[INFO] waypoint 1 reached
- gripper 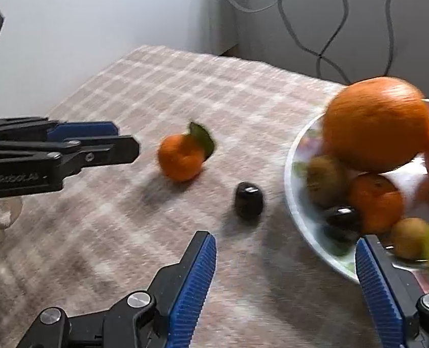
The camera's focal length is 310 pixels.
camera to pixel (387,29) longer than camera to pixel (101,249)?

yes

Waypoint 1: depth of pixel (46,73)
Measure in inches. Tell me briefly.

Estimated at 16.2 inches.

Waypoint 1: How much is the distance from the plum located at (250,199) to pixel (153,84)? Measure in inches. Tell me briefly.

9.6 inches

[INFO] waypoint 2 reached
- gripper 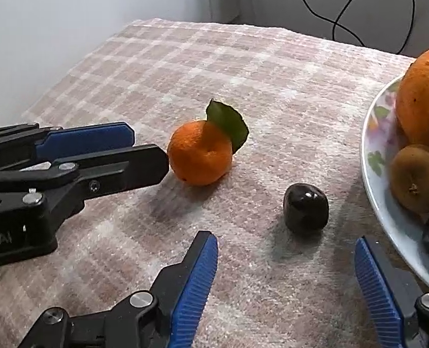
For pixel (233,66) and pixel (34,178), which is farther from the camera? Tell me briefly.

pixel (233,66)

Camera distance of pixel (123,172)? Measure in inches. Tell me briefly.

It's roughly 5.1 inches from the lens.

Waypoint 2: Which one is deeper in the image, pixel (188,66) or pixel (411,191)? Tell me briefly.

It's pixel (188,66).

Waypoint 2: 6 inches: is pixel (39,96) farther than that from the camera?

yes

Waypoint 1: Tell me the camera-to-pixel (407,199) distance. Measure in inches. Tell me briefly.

Depth: 7.4 inches.

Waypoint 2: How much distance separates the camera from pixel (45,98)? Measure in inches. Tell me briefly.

About 13.2 inches.

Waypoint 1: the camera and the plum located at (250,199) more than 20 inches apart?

no

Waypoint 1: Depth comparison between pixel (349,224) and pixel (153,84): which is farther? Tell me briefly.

I'd go with pixel (153,84).

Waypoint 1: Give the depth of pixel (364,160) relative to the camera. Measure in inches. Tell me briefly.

Depth: 6.5 inches.

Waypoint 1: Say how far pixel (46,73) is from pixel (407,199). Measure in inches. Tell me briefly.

Estimated: 19.1 inches.

